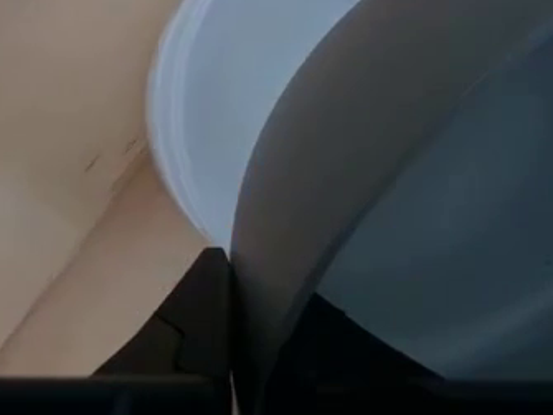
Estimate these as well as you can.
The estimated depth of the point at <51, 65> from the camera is 0.245 m.
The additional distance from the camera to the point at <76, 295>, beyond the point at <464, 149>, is 0.135 m.
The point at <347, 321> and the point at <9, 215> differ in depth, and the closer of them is the point at <347, 321>.
